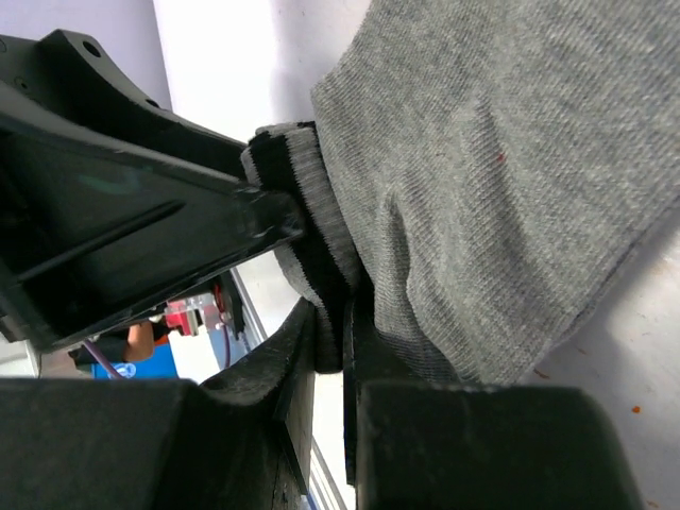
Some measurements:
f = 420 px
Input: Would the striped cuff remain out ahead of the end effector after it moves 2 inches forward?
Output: No.
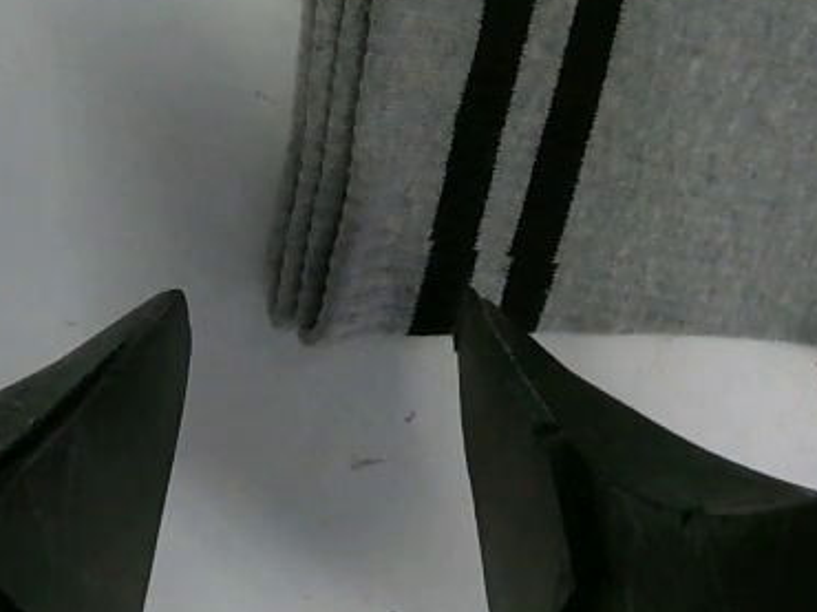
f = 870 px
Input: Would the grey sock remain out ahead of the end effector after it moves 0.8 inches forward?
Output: Yes.
